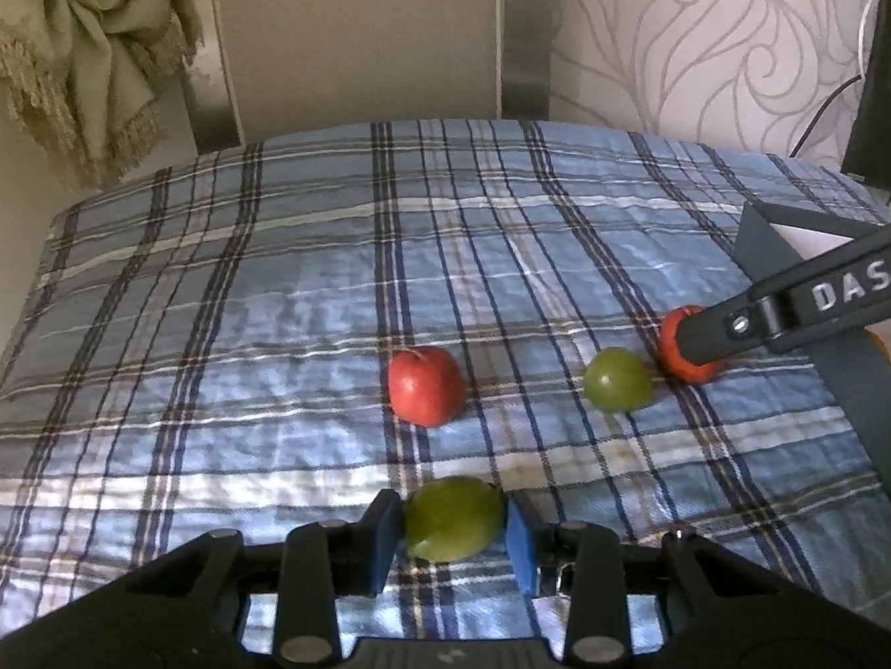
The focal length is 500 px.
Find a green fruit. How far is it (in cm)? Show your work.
Pixel: (456, 513)
Endpoints: (452, 477), (456, 559)
Size in pixels = √((456 − 452)² + (559 − 477)²) = 82 px
Actual size ≈ 2.6 cm
Depth = focal length × actual size ÷ size in pixels = 500 × 2.6 ÷ 82 = 15.9 cm
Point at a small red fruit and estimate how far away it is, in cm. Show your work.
Pixel: (426, 387)
Endpoints: (421, 346), (432, 426)
Size in pixels = √((432 − 421)² + (426 − 346)²) = 81 px
Actual size ≈ 3.1 cm
Depth = focal length × actual size ÷ size in pixels = 500 × 3.1 ÷ 81 = 19.1 cm
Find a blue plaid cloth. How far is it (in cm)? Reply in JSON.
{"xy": [191, 375], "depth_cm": 22.2}
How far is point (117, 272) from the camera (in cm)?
29.8
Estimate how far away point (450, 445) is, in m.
0.191
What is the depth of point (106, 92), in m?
0.300
